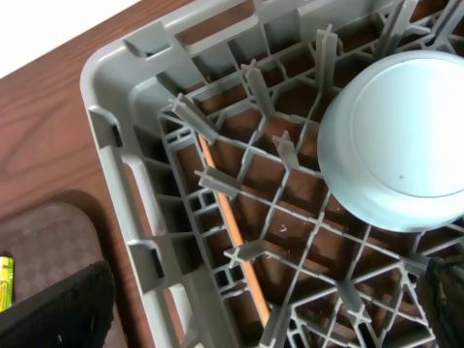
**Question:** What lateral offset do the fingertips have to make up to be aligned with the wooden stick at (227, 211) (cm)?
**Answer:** left: 2.9 cm

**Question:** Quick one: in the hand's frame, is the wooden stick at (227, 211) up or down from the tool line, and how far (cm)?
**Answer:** down: 6.6 cm

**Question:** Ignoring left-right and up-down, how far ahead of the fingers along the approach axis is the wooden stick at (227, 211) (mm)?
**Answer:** about 151 mm

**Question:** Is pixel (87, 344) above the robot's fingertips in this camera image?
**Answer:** no

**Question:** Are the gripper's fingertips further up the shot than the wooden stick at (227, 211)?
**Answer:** no

